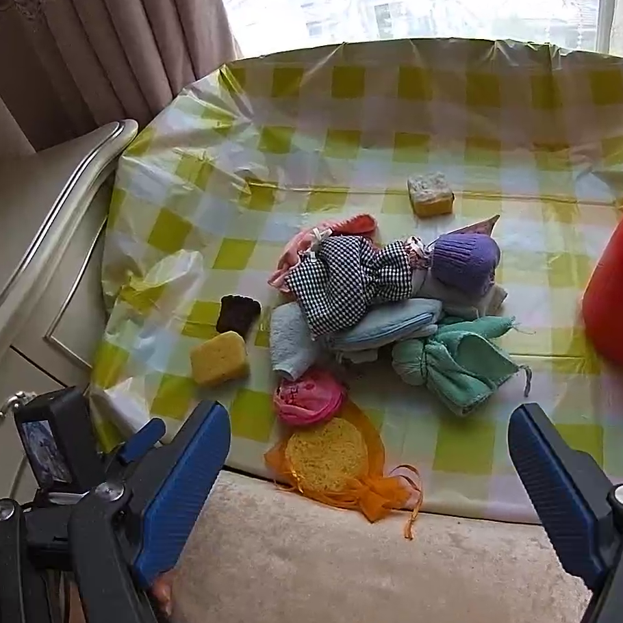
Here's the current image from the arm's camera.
Query: What displacement of the small sponge seen at (430,192), in camera-frame left/right, up/down and forward/back, would make it coincide with the cushion seen at (375,608)? [centimetres] No need to be exact.
Result: 8 centimeters to the left, then 36 centimeters down, then 30 centimeters back
Query: Considering only width, is the small sponge narrow enough to pass between fingers opened to 10 centimeters? Reply YES or NO.
Result: YES
